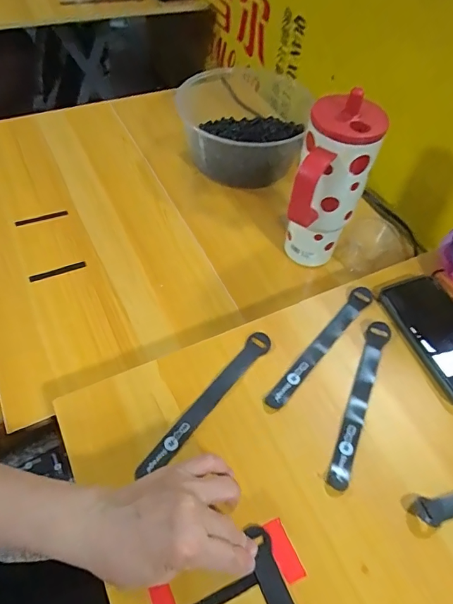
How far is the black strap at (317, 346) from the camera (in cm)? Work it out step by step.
Opposite edges: (368, 288), (267, 407)
Actual size ≈ 17.6 cm
Size in the image = sqrt((368 - 267)^2 + (407 - 288)^2) = 156 px
Focal length ≈ 430 px
Depth = focal length * actual size / size in the image = 430 * 17.6 / 156 = 48.5 cm
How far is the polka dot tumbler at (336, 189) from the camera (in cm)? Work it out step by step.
Opposite edges: (359, 88), (300, 265)
Actual size ≈ 22.8 cm
Size in the image = sqrt((359 - 300)^2 + (265 - 88)^2) = 187 px
Depth = focal length * actual size / size in the image = 430 * 22.8 / 187 = 52.4 cm
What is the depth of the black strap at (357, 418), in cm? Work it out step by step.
Opposite edges: (381, 322), (334, 489)
Actual size ≈ 18.1 cm
Size in the image = sqrt((381 - 334)^2 + (489 - 322)^2) = 173 px
Depth = focal length * actual size / size in the image = 430 * 18.1 / 173 = 45.0 cm
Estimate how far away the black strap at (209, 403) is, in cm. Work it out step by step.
Opposite edges: (266, 335), (138, 478)
Actual size ≈ 19.7 cm
Size in the image = sqrt((266 - 138)^2 + (478 - 335)^2) = 192 px
Depth = focal length * actual size / size in the image = 430 * 19.7 / 192 = 44.1 cm
